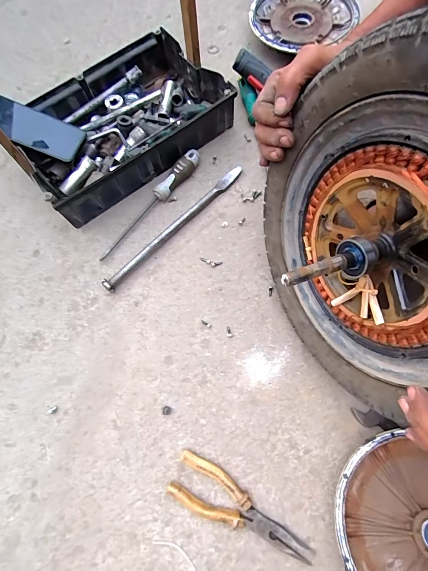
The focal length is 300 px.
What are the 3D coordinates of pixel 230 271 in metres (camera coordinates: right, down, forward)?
(0.027, -0.023, 0.510)

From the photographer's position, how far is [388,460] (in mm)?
391

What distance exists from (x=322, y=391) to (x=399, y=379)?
0.15 m

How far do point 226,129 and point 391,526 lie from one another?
0.67m

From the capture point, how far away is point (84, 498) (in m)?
0.41

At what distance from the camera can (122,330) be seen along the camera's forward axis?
48.3cm

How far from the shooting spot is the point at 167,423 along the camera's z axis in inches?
17.18

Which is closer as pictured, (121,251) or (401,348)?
(401,348)

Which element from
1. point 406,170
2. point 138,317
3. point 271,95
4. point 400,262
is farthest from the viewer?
point 138,317

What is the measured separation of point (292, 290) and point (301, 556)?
0.33m

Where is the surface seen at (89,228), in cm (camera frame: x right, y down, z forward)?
(-22.3, -10.3, 54.4)

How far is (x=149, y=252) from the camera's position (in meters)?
0.52

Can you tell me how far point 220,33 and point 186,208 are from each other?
1.442 ft

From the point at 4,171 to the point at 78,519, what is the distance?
1.965 ft

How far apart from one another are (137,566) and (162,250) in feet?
1.44

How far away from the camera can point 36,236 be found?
53.8 cm

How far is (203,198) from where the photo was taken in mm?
543

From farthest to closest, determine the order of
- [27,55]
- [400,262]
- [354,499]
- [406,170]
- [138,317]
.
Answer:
[27,55], [138,317], [354,499], [400,262], [406,170]

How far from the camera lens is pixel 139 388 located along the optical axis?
453 millimetres

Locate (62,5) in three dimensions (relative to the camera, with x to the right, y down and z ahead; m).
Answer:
(-0.338, -0.624, 0.675)

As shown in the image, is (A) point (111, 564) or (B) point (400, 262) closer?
(B) point (400, 262)

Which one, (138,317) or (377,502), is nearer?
(377,502)

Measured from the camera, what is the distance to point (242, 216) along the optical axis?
544 mm
